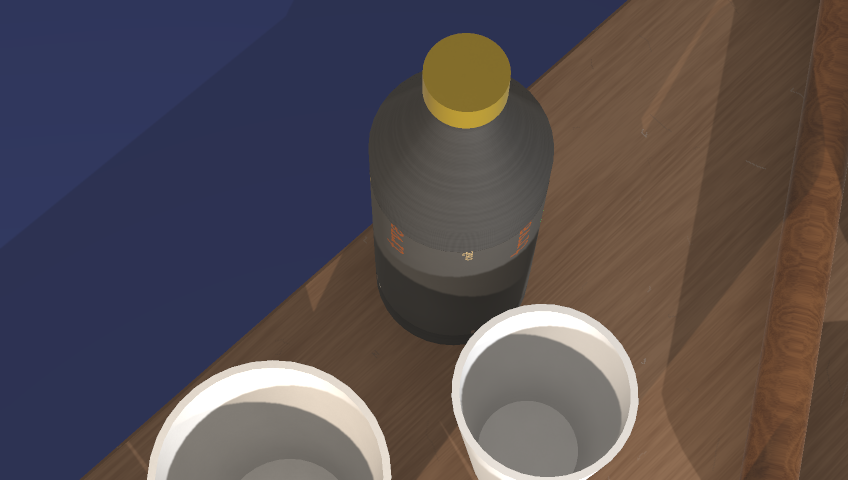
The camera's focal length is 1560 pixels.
the bottle at pixel x=457, y=190 depth	22 inches.
the cup at pixel x=543, y=395 distance from viewpoint	27 inches.
the spot at pixel x=557, y=356 camera range	25 inches.
line length the cup at pixel x=543, y=395 to the bottle at pixel x=457, y=190	6 inches.
lens-to-spot at pixel x=383, y=402 distance	27 inches.
